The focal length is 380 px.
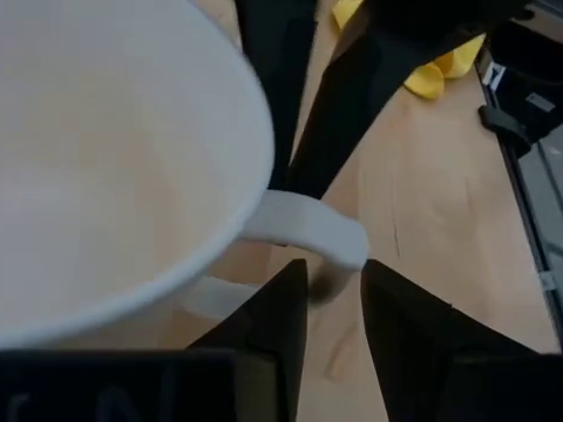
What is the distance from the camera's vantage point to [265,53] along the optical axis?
0.081 m

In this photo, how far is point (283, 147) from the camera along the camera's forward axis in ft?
0.285

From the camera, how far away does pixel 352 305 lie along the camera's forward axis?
17.8cm

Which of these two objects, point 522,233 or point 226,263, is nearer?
point 226,263

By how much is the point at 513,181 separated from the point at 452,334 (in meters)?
0.303

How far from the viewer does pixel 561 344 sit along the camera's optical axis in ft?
0.745

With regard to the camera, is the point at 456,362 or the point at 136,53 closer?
the point at 456,362

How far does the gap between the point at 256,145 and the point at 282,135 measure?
0.042 feet

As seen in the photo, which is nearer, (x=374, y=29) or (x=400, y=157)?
(x=374, y=29)

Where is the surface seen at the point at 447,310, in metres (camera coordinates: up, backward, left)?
(-0.019, -0.071, -0.032)

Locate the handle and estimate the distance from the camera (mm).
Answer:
[341,253], 84 mm

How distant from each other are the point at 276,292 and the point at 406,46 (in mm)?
61

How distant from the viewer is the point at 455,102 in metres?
0.336

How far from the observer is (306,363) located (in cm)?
15.4

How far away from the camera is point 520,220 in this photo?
0.280m

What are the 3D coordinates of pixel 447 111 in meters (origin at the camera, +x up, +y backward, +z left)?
(0.086, -0.319, -0.143)

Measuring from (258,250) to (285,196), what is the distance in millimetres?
93

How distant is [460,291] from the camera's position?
0.700 ft
